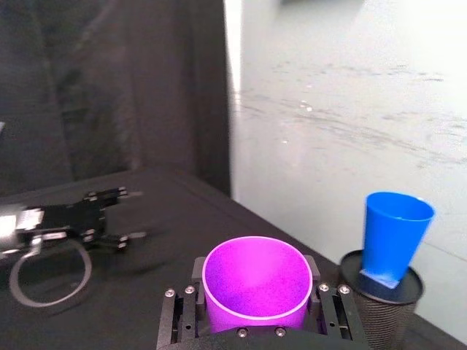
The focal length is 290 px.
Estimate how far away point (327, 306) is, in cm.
13.1
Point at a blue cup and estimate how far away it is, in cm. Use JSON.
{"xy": [388, 218], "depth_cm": 27.6}
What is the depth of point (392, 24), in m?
0.561
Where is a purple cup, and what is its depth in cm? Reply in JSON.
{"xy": [257, 277], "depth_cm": 16.5}
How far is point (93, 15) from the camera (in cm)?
68.0
